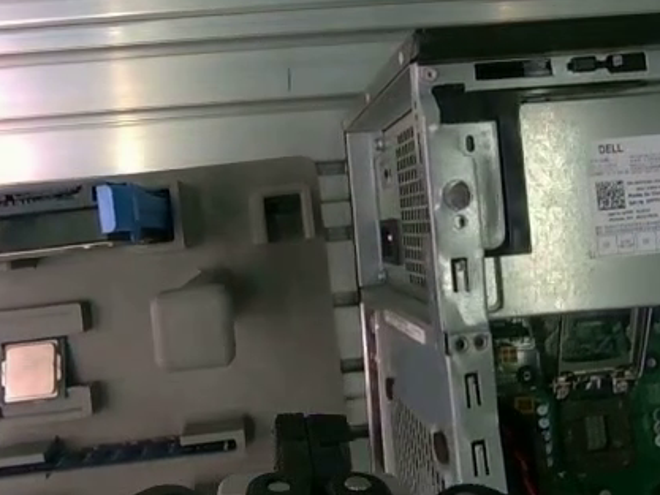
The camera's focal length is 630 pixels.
Q1. Now find how far the spot at pixel x=580, y=356 is from the spot at pixel x=182, y=451. Report lengths in mm. Tell me briefly.
A1. Best guess: 233 mm.

Q2. Now find how far the spot at pixel x=499, y=294 is from the spot at pixel x=182, y=22. Report lengths in mm. Tell me briefly.
A2. Best guess: 254 mm.

Q3. Now find how far the spot at pixel x=173, y=434 is from the spot at pixel x=456, y=473. Report lengths in mm. Tell me briefly.
A3. Best guess: 204 mm.

Q4. Which is farther from the spot the photo was taken from, the spot at pixel x=456, y=473 or the spot at pixel x=292, y=201? Answer in a sentence.
A4. The more distant is the spot at pixel x=292, y=201.

Q5. Which of the spot at pixel x=499, y=294 and the spot at pixel x=182, y=22 is at the greater distance from the camera? Answer in a sentence.
A5. The spot at pixel x=182, y=22 is the more distant one.

Q6. Checking: how far is the spot at pixel x=580, y=356 from my camera right now? Report lengths in mm. Tell me briefly.
A6. Roughly 381 mm.

